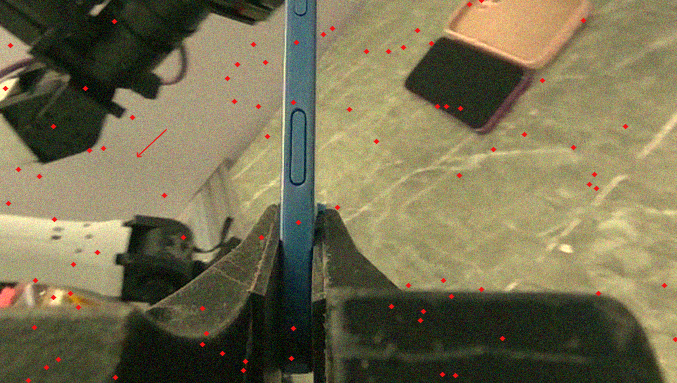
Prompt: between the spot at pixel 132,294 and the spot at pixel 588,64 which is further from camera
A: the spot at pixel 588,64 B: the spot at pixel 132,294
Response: B: the spot at pixel 132,294

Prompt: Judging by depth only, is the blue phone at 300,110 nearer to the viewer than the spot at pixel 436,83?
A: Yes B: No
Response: A: Yes

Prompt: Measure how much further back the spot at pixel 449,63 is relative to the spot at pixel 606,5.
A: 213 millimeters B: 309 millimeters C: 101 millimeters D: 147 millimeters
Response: C: 101 millimeters

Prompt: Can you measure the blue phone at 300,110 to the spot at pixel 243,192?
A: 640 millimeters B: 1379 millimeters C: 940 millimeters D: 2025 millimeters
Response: A: 640 millimeters

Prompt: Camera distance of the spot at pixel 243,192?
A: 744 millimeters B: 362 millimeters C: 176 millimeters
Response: A: 744 millimeters

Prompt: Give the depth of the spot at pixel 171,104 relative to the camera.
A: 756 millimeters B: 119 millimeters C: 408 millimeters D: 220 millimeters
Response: A: 756 millimeters

